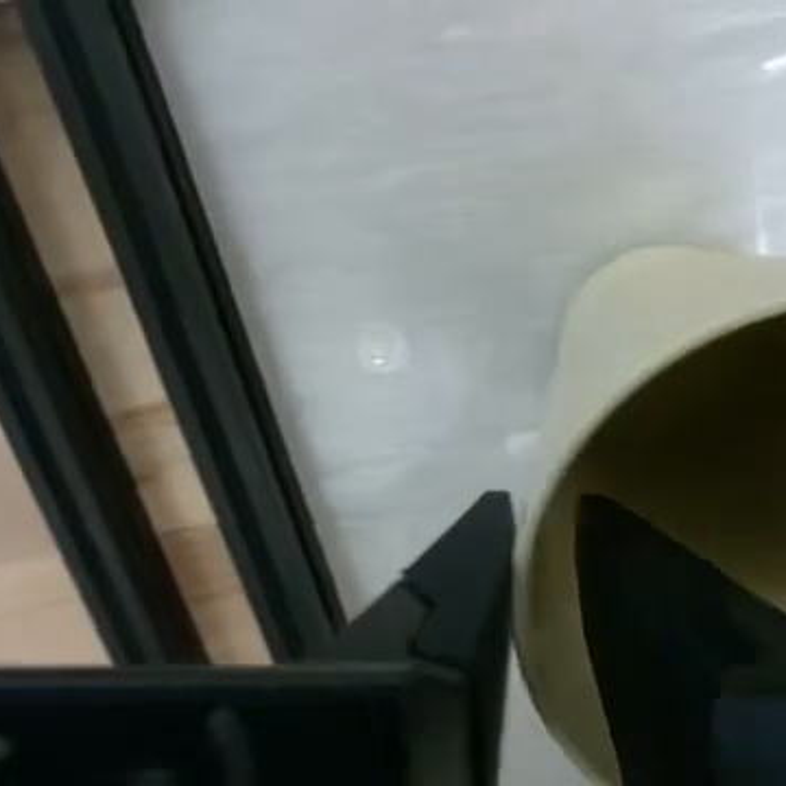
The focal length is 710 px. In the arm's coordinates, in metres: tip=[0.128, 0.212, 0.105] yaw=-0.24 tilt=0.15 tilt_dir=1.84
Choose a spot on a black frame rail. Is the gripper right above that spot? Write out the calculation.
Black frame rail: pixel (182, 328)
Where the gripper would land: (544, 388)
Offset right in the picture ~ -0.105 m
Offset up in the picture ~ 0.020 m
Picture right, in the arm's axes = (cos(yaw), sin(yaw)) = (cos(-0.24), sin(-0.24)) = (0.971, -0.238)
Picture up, in the arm's axes = (-sin(yaw), cos(yaw)) = (0.238, 0.971)
Move = offset right * picture right + offset up * picture up = -0.105 * (0.971, -0.238) + 0.020 * (0.238, 0.971) = (-0.097, 0.044) m
New position = tip + move = (0.128, 0.212) + (-0.097, 0.044) = (0.031, 0.256) m
Distance to move = sqrt((-0.097)**2 + 0.044**2) = 0.107 m
Lined up (within 0.02 m)? 0.107 >= 0.02, so no
